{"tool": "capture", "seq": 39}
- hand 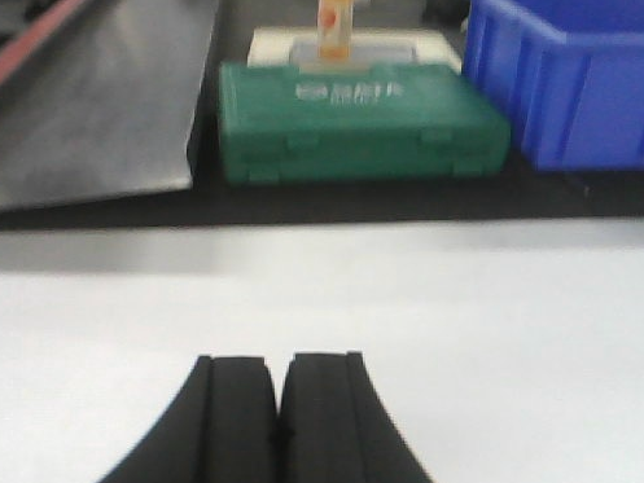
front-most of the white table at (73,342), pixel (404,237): white table at (73,342)
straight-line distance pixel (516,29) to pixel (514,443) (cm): 53.7
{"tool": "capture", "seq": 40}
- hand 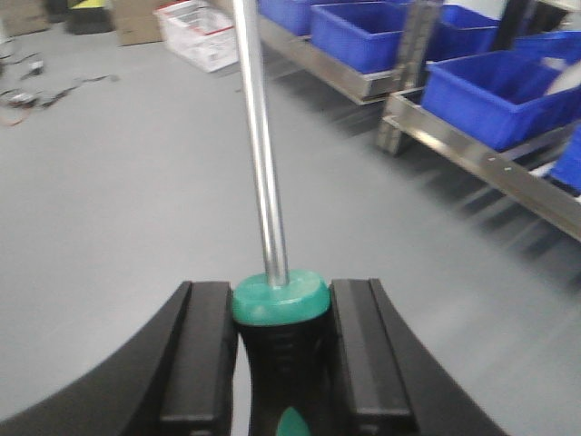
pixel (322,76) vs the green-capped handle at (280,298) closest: green-capped handle at (280,298)
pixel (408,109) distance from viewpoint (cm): 160.4
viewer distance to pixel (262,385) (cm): 11.1
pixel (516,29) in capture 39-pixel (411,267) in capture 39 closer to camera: pixel (411,267) in capture 39
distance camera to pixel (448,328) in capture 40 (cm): 134.9
